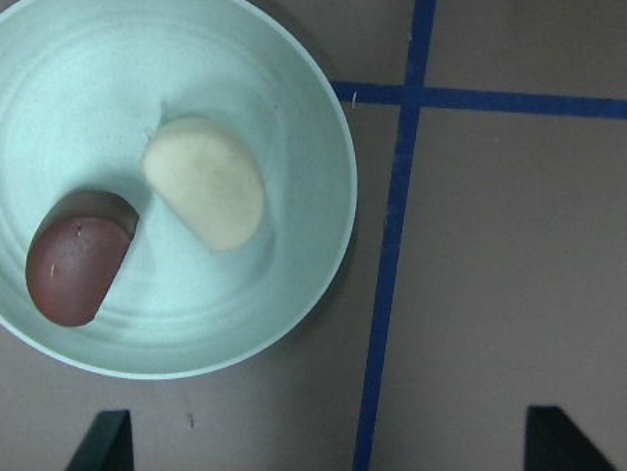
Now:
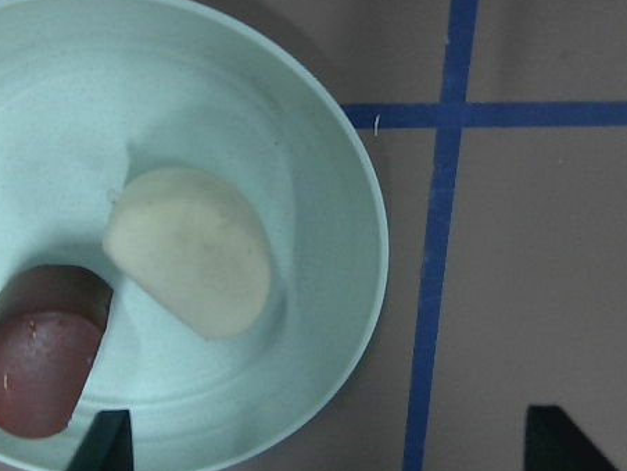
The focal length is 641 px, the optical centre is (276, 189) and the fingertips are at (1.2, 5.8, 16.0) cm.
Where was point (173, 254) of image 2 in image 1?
[192, 176]
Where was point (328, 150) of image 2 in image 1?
[315, 114]
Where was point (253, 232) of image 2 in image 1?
[253, 168]
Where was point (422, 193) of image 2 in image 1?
[387, 158]
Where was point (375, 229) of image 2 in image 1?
[347, 179]
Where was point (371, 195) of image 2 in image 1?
[345, 150]
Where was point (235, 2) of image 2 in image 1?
out of view
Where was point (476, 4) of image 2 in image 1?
[433, 12]
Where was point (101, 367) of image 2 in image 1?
[122, 283]
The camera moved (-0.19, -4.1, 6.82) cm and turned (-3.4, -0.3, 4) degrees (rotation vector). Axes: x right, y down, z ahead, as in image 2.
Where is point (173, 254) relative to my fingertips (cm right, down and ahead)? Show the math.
Same point in image 1: (192, 176)
Lens distortion: small
With the camera's turn undone = (192, 176) rotated by (3.4, 0.3, -4) degrees = (193, 144)
Disparity in y = 144 - 254 = -110 px
Pixels from centre = 144 - 189 = -45 px
Depth = (focal length * move down - pixels from centre * move ahead) / disparity = (641 * (-4.1) - (-45) * 6.82) / (-110) = (-2628.1 - (-306.9)) / (-110) = -2321.2 / (-110) = 21.1 cm
Right of the camera = (x - centre x) * depth / focal length = (173 - 276) * 21.1 / 641 = -3.4 cm
Down from the camera = (y - centre y) * depth / focal length = (254 - 189) * 21.1 / 641 = 2.1 cm
From the fingertips = (right, down, depth) - fingertips = (-3.4, 2.1, 21.1) - (1.2, 5.8, 16.0) = (-4.6, -3.7, 5.1) cm
Between the fingers? no
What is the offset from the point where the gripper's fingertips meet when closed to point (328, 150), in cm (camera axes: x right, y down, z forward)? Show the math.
Same point in image 1: (315, 114)
Lens distortion: small
With the camera's turn undone = (315, 114) rotated by (3.4, 0.3, -4) degrees = (312, 72)
Disparity in y = 72 - 150 = -78 px
Pixels from centre = 72 - 189 = -117 px
Depth = (focal length * move down - pixels from centre * move ahead) / disparity = (641 * (-4.1) - (-117) * 6.82) / (-78) = (-2628.1 - (-797.94)) / (-78) = -1830.16 / (-78) = 23.5 cm
Right of the camera = (x - centre x) * depth / focal length = (328 - 276) * 23.5 / 641 = 1.9 cm
Down from the camera = (y - centre y) * depth / focal length = (150 - 189) * 23.5 / 641 = -1.4 cm
From the fingertips = (right, down, depth) - fingertips = (1.9, -1.4, 23.5) - (1.2, 5.8, 16.0) = (0.7, -7.2, 7.5) cm
Between the fingers? no
